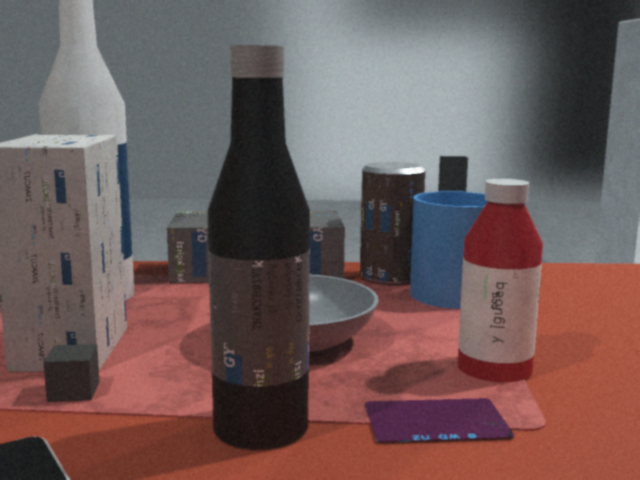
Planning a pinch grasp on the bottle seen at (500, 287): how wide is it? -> 5.4 cm
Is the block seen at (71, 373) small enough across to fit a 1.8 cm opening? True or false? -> false
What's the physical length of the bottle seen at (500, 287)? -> 14.6 cm
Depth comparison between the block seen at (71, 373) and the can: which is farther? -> the can
